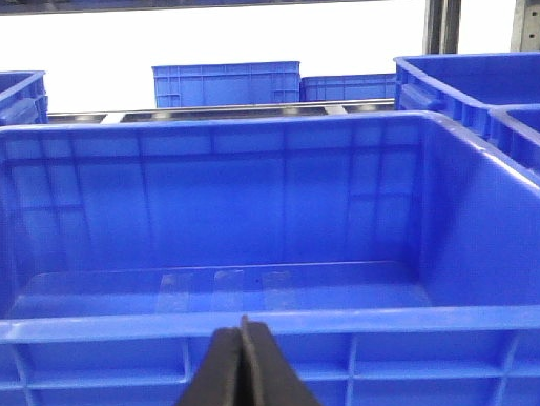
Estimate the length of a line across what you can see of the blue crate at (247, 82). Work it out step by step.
Physical size ~ 42.9 cm
Opposite edges: (154, 87), (299, 81)
Size in pixels = sqrt((299 - 154)**2 + (87 - 81)**2) = 145 px
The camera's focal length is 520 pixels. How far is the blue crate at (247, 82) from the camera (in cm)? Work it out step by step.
Depth = focal length * physical size / size in pixels = 520 * 42.9 / 145 = 153.8 cm
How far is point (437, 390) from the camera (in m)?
0.225
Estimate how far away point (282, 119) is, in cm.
48.8
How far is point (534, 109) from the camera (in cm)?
46.8
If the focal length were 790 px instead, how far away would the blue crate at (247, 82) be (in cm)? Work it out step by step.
Depth = focal length * physical size / size in pixels = 790 * 42.9 / 145 = 233.7 cm
